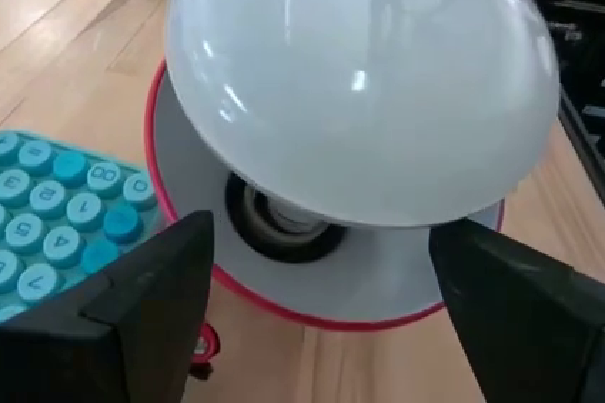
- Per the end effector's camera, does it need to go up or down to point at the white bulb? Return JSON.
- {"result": "up"}
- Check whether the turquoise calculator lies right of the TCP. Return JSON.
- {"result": false}
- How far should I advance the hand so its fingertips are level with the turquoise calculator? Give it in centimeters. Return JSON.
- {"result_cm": 10.4}
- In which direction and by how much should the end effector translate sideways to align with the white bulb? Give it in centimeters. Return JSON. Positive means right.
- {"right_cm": 0.6}
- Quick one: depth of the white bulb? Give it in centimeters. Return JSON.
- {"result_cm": 9.6}
